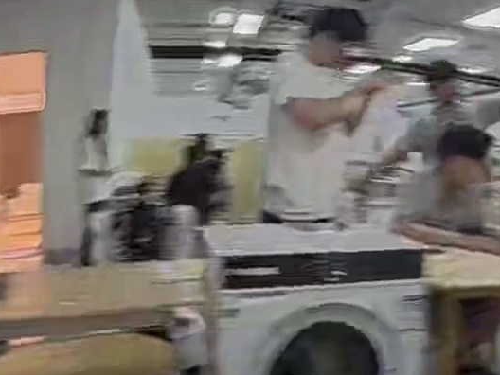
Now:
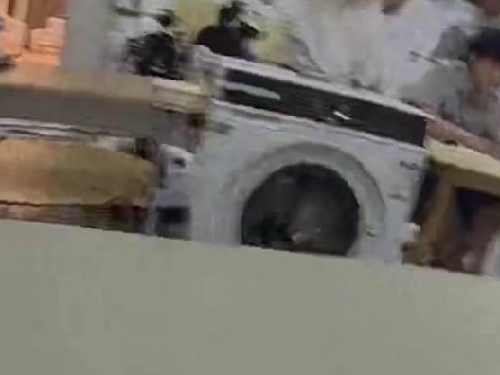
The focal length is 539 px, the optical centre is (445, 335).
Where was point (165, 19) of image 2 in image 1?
[139, 187]
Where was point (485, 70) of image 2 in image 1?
[458, 168]
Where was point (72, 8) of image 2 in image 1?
[42, 174]
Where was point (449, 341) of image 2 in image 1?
out of view
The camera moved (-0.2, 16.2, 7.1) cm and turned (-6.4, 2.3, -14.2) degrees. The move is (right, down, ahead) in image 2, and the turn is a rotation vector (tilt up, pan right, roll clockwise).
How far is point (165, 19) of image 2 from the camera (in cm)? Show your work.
Same point in image 1: (139, 187)
Lens distortion: too large to triangulate
Estimated depth: about 209.3 cm
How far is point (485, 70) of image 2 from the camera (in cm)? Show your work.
Same point in image 1: (458, 168)
Lens distortion: too large to triangulate
Estimated depth: about 208.2 cm
